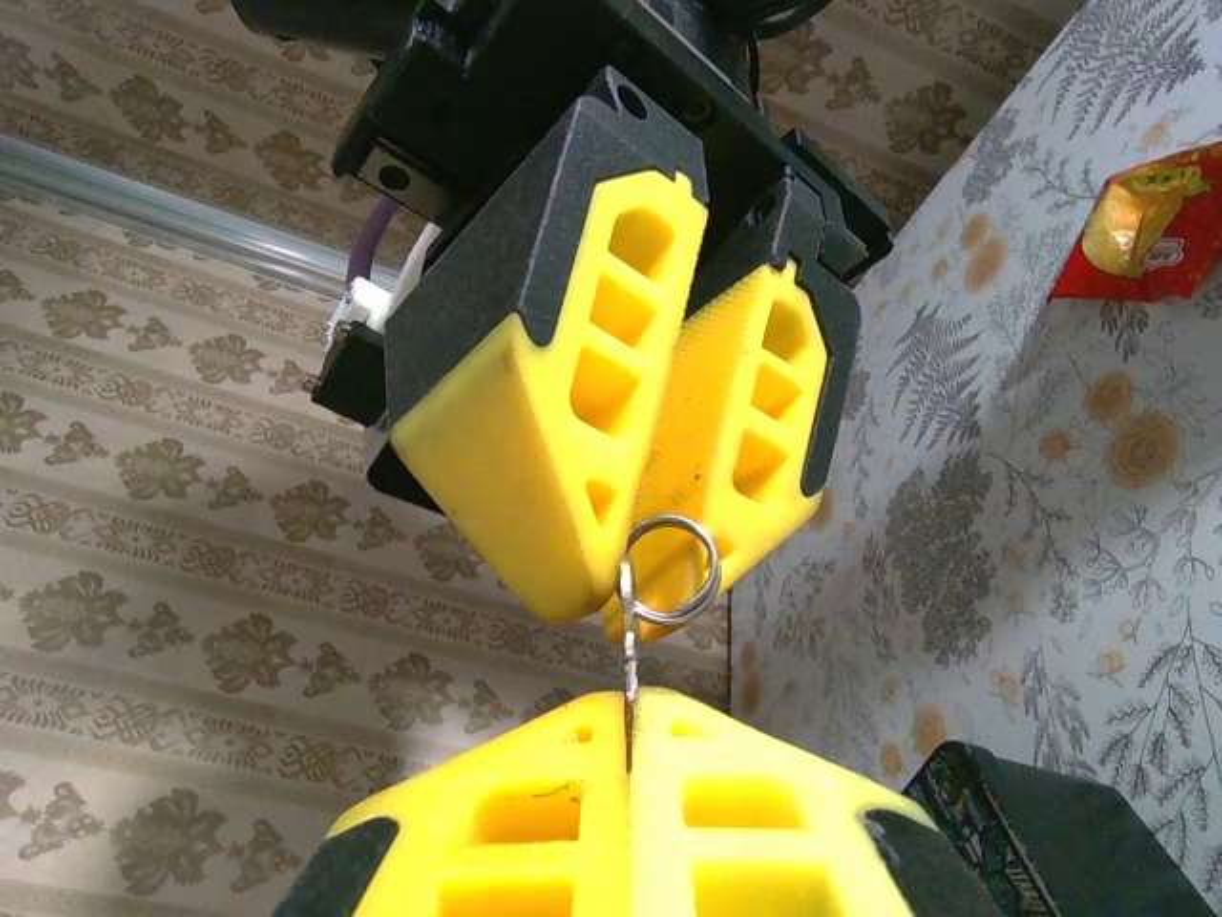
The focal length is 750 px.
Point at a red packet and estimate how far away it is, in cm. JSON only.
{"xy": [1148, 247], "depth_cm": 37.6}
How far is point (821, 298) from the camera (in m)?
0.127
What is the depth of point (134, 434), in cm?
67.7
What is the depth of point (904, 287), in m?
0.638
